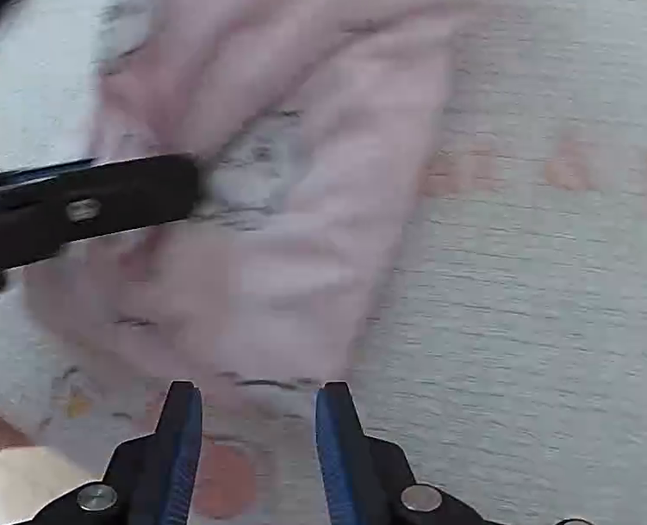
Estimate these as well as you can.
Query: Which of these is closer to the viewer: the spot at pixel (364,404) or the spot at pixel (53,423)?
Result: The spot at pixel (364,404).
Query: camera-to-spot at pixel (34,416) minus camera-to-spot at pixel (420,230)?
Result: 3.4 centimeters.
Query: Is it more than 10 centimeters from the camera to the spot at pixel (130,450)? Answer yes or no.
Result: No.
Query: In three-dimensional space, how far apart are the spot at pixel (34,416) and the spot at pixel (130,450)?
Result: 13.3 centimeters.
